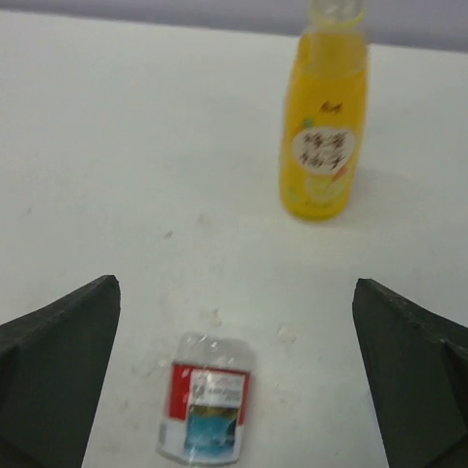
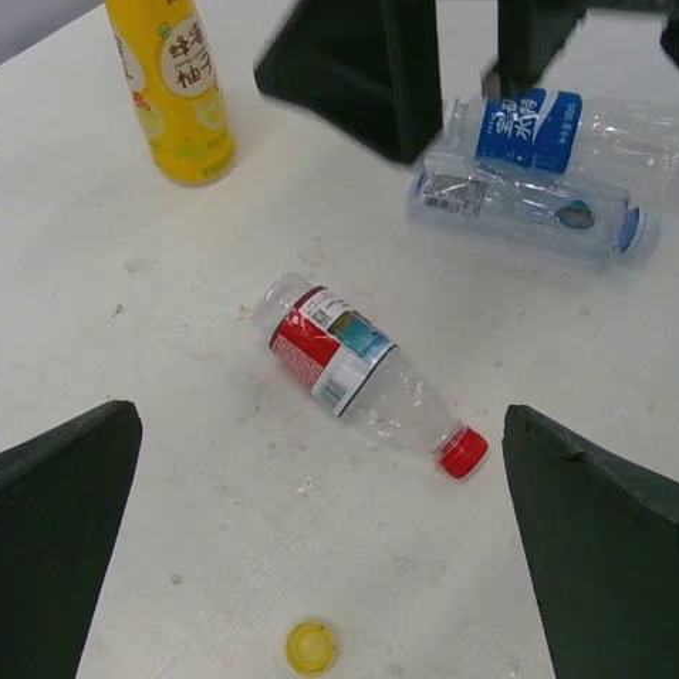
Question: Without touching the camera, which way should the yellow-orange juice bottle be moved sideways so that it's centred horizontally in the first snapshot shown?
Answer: left

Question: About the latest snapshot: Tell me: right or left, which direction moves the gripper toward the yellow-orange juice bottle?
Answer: left

